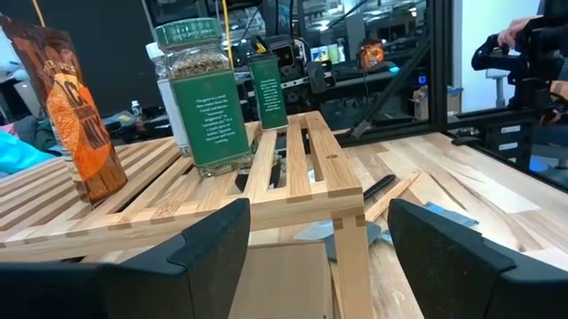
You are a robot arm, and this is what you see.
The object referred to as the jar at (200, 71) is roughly 11.3 cm long.
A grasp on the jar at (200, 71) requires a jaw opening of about 4.4 cm.
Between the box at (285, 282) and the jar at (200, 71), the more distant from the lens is the box.
